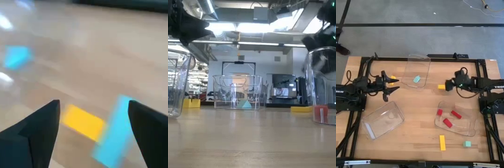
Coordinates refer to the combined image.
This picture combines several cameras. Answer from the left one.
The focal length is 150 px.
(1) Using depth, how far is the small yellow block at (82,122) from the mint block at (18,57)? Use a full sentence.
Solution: The estimated distance from the mint block at (18,57) to the small yellow block at (82,122) is 20.4 centimetres.
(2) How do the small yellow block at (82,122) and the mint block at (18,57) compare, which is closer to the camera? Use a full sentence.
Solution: Of the two, the small yellow block at (82,122) and the mint block at (18,57), the one nearest the camera is the small yellow block.
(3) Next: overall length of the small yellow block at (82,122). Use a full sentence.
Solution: The length of the small yellow block at (82,122) is about 6.5 centimetres.
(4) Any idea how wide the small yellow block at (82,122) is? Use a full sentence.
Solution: The true width of the small yellow block at (82,122) is 3.3 centimetres.
